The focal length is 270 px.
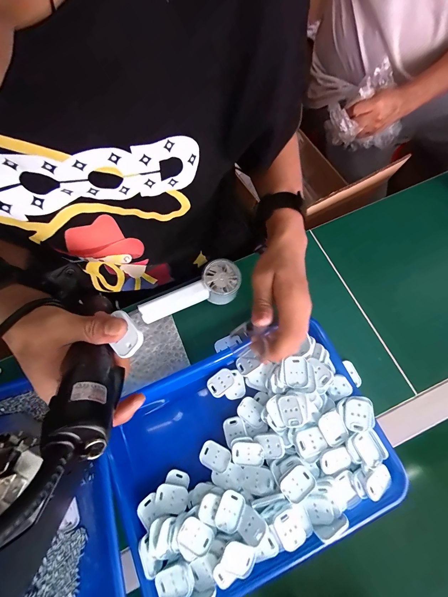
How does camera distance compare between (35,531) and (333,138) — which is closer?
(35,531)

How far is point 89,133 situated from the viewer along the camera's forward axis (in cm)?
21.7

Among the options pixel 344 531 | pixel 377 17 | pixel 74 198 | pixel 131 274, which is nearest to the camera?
pixel 74 198

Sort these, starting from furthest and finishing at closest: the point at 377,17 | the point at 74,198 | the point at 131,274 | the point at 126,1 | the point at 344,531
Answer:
the point at 377,17, the point at 131,274, the point at 344,531, the point at 74,198, the point at 126,1

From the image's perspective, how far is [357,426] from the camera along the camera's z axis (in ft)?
1.10

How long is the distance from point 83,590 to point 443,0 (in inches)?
44.81

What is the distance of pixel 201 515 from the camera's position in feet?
1.02

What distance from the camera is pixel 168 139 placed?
237 mm

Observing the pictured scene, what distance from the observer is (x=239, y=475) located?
33.8cm

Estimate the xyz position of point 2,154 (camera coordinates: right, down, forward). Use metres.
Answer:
(-0.174, -0.113, 0.209)

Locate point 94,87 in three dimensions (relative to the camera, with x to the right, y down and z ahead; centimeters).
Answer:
(-9.9, -16.1, 20.2)

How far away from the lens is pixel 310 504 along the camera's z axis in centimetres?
31.5

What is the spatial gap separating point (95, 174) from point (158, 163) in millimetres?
58

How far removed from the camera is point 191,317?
0.48 metres

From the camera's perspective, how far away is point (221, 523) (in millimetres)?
310

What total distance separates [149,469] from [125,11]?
44.9 centimetres

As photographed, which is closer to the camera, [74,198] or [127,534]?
[74,198]

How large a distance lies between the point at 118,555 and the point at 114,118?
450mm

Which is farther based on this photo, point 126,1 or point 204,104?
point 204,104

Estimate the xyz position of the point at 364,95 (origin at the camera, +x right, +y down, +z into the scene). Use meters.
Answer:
(0.311, -0.452, 0.589)

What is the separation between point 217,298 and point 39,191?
239 mm

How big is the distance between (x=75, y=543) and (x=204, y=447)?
0.19 meters

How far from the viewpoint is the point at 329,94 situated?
2.492 feet
